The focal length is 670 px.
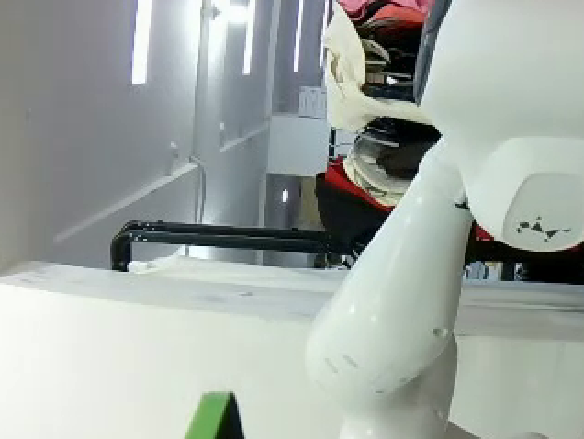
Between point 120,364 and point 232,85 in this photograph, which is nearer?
point 120,364

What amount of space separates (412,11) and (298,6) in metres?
3.592

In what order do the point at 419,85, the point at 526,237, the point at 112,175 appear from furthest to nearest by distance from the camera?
1. the point at 112,175
2. the point at 526,237
3. the point at 419,85

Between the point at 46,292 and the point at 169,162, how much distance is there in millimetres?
1733

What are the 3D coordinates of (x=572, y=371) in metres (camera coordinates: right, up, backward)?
(0.796, -0.448, -1.763)

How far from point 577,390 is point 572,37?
1.732 m

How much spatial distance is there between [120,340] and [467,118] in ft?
4.976

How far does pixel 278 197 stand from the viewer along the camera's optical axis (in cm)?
522.3

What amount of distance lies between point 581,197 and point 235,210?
13.814 feet

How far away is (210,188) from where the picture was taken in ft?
13.230

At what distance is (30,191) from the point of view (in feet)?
6.837

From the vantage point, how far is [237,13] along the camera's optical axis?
4024 mm

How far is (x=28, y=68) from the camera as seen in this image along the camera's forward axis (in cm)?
196.8

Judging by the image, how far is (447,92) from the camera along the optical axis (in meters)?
0.327

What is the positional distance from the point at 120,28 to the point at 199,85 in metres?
1.013

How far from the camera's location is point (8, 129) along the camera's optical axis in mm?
1906

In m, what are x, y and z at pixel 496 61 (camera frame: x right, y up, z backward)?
(0.098, 0.078, -0.307)

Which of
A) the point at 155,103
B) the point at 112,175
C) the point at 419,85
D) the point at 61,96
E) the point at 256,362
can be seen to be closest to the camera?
the point at 419,85

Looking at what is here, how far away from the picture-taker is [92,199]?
255.5 centimetres

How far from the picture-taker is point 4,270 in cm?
194.8

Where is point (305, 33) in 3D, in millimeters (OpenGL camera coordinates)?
(87, 1516, -5319)

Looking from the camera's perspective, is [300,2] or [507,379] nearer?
[507,379]
